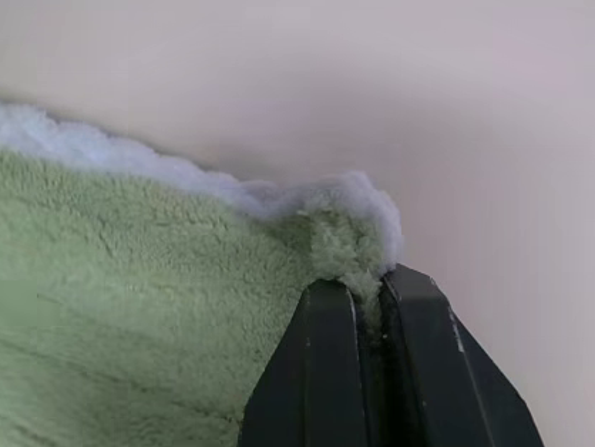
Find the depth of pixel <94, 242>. 9.9 cm from the camera.
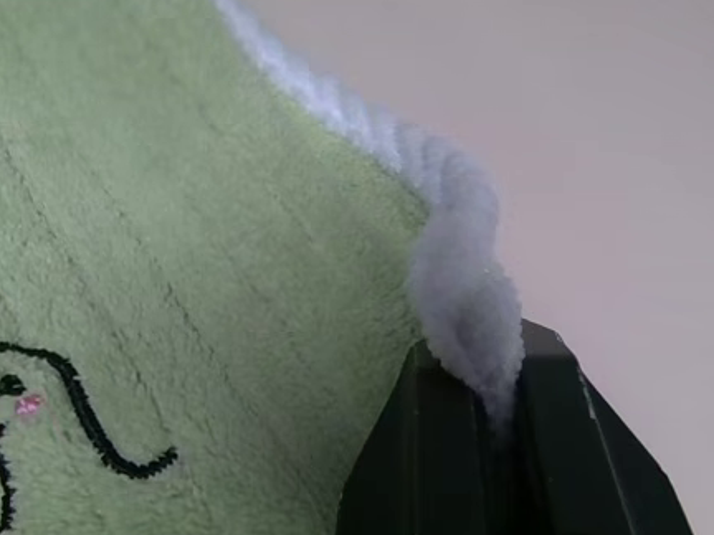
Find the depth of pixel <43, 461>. 9.2 cm from the camera.
